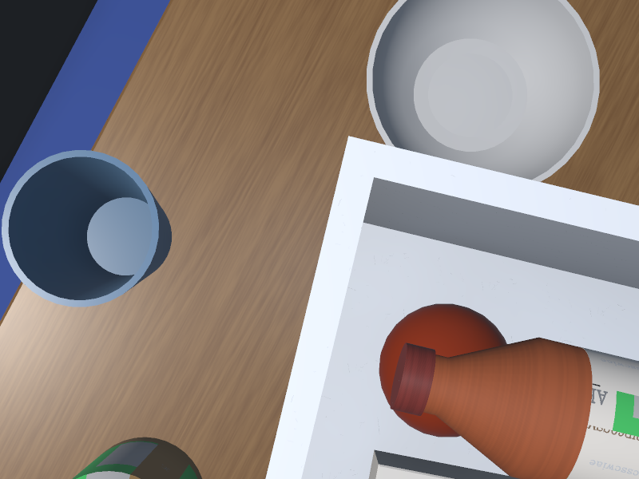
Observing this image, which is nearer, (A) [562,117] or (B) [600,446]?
(B) [600,446]

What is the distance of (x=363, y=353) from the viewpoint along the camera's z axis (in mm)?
480

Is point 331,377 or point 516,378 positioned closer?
point 516,378

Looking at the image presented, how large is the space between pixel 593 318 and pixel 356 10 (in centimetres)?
21.2

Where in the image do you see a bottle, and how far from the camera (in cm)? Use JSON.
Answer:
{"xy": [531, 405], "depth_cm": 36.4}

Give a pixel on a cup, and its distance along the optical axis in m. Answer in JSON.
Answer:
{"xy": [83, 229], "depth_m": 0.476}

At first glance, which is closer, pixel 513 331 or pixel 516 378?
pixel 516 378

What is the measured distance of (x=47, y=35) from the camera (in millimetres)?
1272

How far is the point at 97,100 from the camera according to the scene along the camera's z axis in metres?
1.38

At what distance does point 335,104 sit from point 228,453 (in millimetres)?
199

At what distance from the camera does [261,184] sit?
0.49 metres

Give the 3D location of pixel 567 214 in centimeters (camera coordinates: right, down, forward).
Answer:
(7.4, -0.8, 26.5)

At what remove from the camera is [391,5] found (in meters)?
0.49

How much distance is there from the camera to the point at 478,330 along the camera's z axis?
42.6cm

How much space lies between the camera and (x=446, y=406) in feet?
1.25

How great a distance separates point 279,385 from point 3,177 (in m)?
1.02

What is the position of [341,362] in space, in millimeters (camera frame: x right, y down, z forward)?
(12, 66, 480)

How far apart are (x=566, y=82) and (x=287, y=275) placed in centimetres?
18.0

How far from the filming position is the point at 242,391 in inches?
18.99
